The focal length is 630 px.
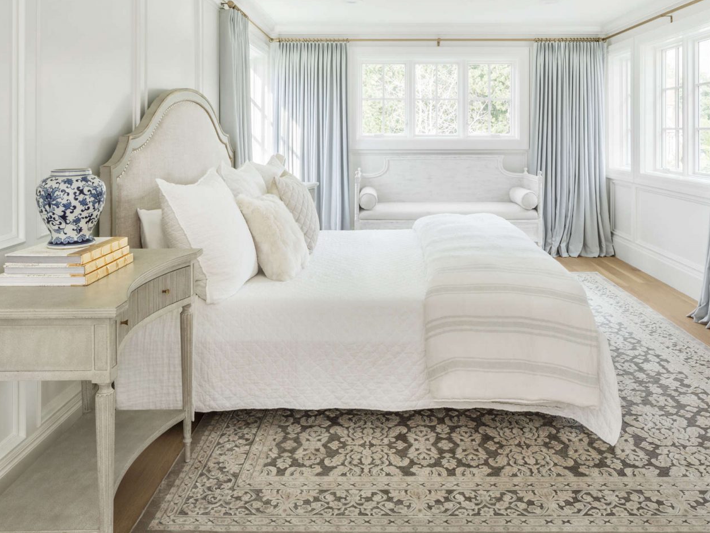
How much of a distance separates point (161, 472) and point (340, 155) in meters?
4.94

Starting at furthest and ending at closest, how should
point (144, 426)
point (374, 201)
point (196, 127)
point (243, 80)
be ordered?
point (374, 201)
point (243, 80)
point (196, 127)
point (144, 426)

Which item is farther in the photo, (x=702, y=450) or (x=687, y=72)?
(x=687, y=72)

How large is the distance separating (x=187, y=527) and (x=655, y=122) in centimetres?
532

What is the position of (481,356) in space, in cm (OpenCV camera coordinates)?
(50, 35, 247)

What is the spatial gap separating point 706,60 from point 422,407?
397cm

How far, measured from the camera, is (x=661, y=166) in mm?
5620

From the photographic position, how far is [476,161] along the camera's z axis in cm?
688

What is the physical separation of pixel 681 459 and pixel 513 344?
74cm

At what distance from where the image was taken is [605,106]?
21.7ft

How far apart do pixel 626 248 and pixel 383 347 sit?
14.9ft

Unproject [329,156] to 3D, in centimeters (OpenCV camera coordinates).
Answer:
(-27, -117, 678)

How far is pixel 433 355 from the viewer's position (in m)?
2.50

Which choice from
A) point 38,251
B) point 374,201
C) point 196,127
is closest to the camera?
point 38,251

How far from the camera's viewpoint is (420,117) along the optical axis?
697 cm

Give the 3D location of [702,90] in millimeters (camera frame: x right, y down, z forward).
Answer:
(2702, -1364, 4891)

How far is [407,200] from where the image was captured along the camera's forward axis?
6933 mm

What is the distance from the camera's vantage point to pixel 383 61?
270 inches

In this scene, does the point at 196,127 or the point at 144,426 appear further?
the point at 196,127

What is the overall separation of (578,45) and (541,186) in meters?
1.69

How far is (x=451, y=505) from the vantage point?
6.74ft

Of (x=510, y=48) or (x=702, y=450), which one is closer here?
(x=702, y=450)

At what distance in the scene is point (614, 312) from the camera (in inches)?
172
